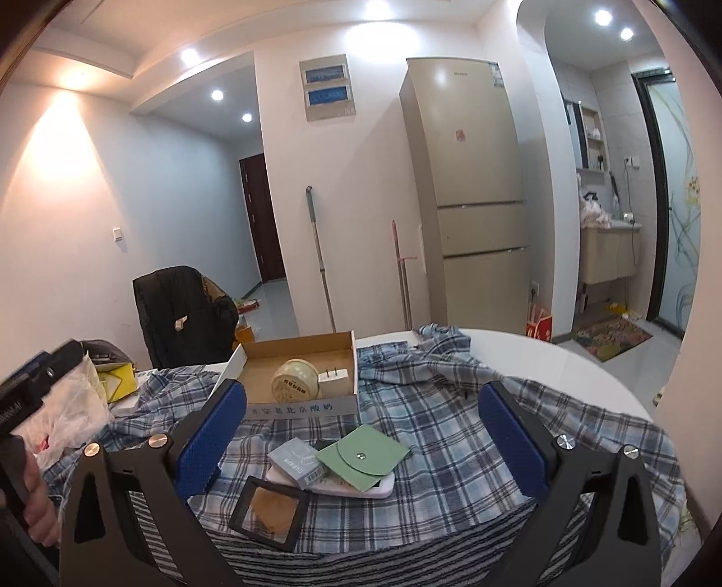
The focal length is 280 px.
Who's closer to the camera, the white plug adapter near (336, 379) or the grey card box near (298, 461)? grey card box
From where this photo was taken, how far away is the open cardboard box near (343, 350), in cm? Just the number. 54
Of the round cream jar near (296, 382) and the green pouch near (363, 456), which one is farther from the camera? round cream jar
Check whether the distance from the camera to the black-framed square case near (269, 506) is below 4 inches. no
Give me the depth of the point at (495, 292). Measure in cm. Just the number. 139
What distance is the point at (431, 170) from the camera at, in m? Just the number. 1.19
